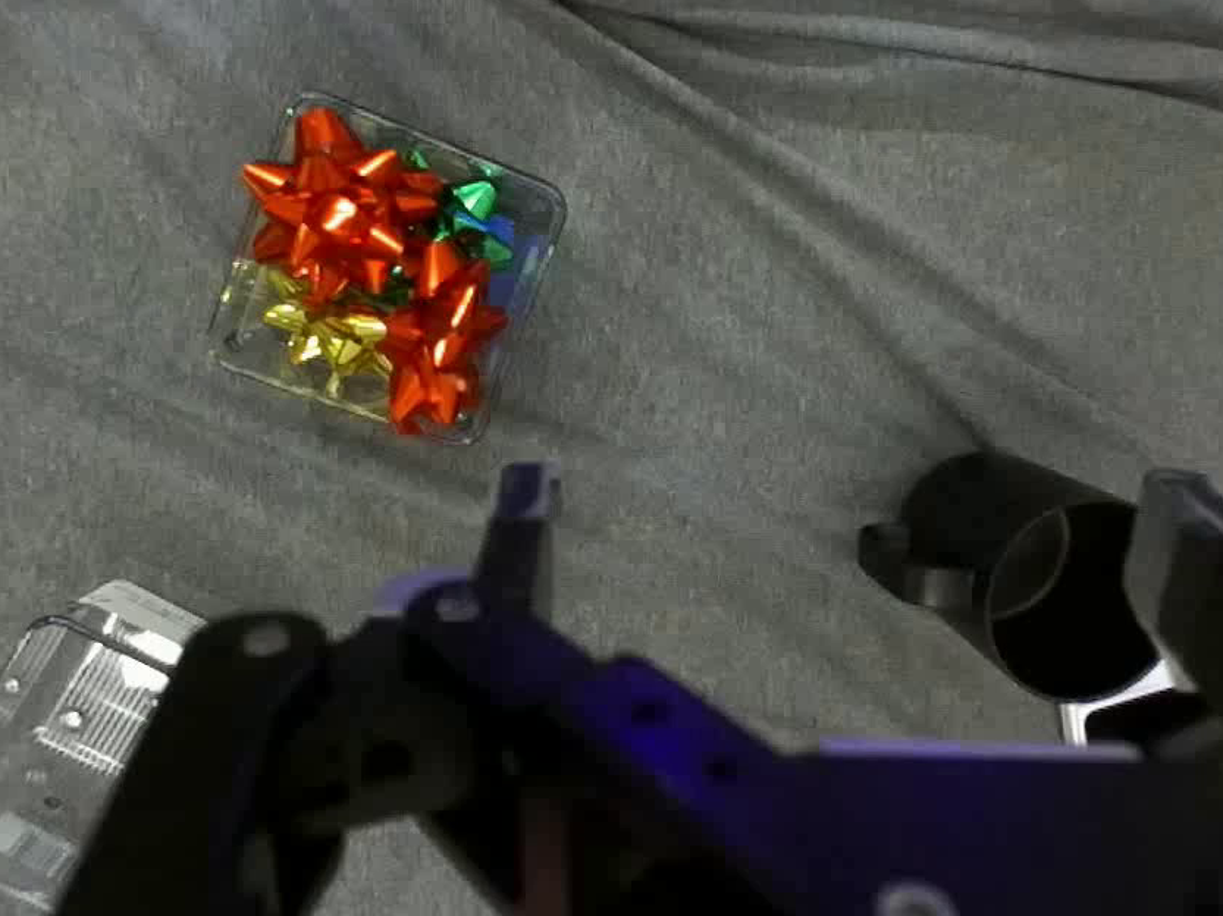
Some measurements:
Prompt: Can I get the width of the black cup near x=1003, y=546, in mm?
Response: About 72 mm, judging by the image.

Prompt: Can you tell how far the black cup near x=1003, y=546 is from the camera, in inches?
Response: It's 15.4 in away.

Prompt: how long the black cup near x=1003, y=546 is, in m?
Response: About 0.111 m, I think.

